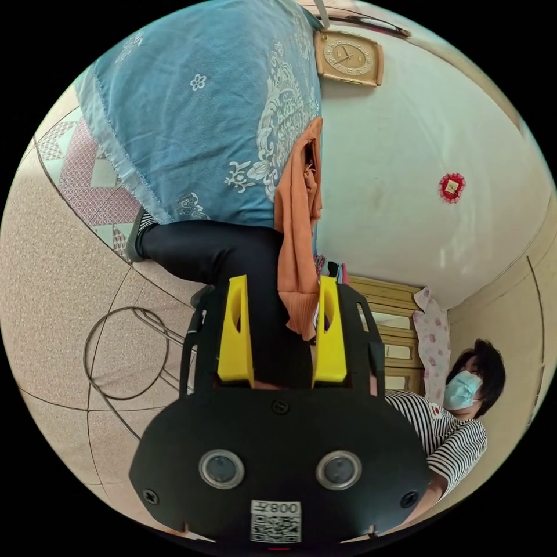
From the lens, the surface at (347, 181) is about 1.39 m away.
Going straight from the surface at (379, 232) to the surface at (423, 328) covers 1.89 m.
Of the pair the surface at (412, 376) and the surface at (177, 266), the one farther out is the surface at (412, 376).
Out of the surface at (174, 318) and the surface at (413, 218), closest to the camera is the surface at (174, 318).
Of the surface at (423, 328) and the surface at (379, 232), the camera is farther from the surface at (423, 328).
The actual distance between the surface at (174, 318) and the surface at (177, 266) is close to 0.79 m.
